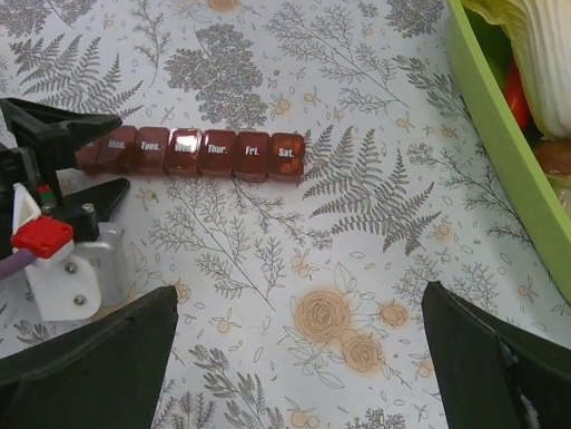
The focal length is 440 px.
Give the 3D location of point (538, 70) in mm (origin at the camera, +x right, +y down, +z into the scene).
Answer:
(184, -104, 314)

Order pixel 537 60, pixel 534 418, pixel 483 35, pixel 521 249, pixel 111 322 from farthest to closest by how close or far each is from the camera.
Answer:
1. pixel 483 35
2. pixel 521 249
3. pixel 537 60
4. pixel 111 322
5. pixel 534 418

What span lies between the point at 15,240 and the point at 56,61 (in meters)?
0.303

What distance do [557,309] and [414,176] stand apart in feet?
0.508

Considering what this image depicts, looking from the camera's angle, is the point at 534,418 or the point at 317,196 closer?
the point at 534,418

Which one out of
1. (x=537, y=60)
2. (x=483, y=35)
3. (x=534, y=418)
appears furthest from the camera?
(x=483, y=35)

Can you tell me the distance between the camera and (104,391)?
0.314 feet

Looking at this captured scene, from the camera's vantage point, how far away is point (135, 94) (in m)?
0.421

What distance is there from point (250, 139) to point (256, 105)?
57mm

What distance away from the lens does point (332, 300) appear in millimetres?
341

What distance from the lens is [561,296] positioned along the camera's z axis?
13.06 inches

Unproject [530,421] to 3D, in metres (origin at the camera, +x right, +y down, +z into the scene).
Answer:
(0.045, 0.038, 0.076)

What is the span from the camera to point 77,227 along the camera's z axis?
217mm

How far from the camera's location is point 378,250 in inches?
13.94

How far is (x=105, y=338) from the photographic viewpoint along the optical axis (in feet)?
0.322

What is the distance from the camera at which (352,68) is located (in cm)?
42.0

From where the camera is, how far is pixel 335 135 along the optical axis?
1.296ft

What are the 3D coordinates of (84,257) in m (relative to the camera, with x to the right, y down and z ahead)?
(-0.098, 0.021, 0.216)

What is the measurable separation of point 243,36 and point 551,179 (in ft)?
1.007

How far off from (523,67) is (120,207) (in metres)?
0.343

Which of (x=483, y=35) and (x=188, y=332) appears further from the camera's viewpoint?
(x=483, y=35)

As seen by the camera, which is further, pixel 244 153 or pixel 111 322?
pixel 244 153

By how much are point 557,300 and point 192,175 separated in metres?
0.314
